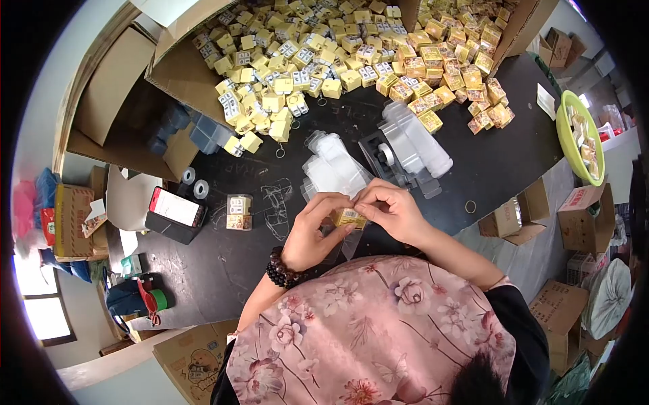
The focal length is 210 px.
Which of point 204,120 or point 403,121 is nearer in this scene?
point 403,121

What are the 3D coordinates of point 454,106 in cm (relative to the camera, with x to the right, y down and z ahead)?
(34.2, -27.5, 44.5)

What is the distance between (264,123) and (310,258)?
0.37 m

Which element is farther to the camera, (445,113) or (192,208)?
(192,208)

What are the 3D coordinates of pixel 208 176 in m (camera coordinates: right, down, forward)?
(-0.376, -0.094, 0.558)

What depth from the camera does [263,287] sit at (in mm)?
315

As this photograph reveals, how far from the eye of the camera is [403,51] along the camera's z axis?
38.2cm

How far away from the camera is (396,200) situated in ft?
0.93

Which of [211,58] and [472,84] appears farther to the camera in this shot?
[211,58]

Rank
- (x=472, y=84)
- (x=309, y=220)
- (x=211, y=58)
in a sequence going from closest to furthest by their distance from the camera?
(x=309, y=220) → (x=472, y=84) → (x=211, y=58)

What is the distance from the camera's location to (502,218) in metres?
0.73

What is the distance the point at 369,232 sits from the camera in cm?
45.6

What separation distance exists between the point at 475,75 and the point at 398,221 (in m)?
0.44

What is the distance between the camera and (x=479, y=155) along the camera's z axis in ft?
1.40

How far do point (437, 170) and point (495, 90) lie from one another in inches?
12.05

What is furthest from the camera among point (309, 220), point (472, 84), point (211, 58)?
point (211, 58)

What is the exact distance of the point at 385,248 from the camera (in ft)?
1.52

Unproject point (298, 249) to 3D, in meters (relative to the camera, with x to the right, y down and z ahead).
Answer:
(-0.045, 0.062, 0.294)

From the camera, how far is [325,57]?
17.33 inches

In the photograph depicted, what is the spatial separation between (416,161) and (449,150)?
12.5 centimetres

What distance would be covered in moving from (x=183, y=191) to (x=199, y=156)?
0.17 m

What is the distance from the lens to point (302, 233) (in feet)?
0.95

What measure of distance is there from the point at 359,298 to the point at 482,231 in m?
1.02
